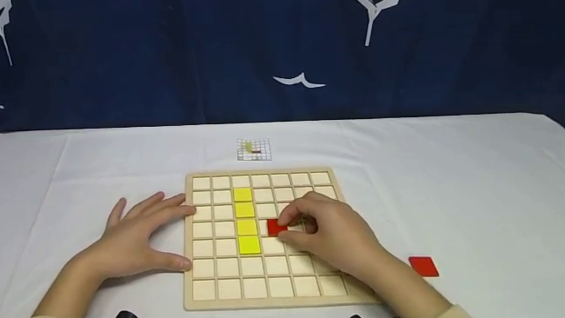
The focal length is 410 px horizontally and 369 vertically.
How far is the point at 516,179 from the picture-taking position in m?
0.679

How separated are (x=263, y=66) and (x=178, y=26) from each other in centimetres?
15.7

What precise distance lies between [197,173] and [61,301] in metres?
0.280

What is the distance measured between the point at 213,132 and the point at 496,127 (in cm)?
46.6

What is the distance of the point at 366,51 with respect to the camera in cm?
65.7

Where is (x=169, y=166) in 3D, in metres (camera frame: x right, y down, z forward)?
(-0.179, 0.015, 0.649)

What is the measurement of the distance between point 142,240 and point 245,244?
13.2cm

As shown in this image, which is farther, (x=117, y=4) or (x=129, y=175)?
(x=129, y=175)

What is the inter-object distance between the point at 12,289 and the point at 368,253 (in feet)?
1.347

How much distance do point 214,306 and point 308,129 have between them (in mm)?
364

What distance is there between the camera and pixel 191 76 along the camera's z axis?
2.094 ft

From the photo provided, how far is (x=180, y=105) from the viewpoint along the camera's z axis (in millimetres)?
687

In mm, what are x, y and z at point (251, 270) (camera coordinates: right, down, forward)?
(-41, 146, 527)

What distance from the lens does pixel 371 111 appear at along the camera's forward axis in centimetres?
75.5

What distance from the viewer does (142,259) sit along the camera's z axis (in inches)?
19.22

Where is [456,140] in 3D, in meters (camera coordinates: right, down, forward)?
(0.272, -0.038, 0.735)

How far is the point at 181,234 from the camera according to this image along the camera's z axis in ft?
1.823

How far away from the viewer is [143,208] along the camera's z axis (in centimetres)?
56.6

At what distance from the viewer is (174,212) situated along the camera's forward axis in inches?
21.98
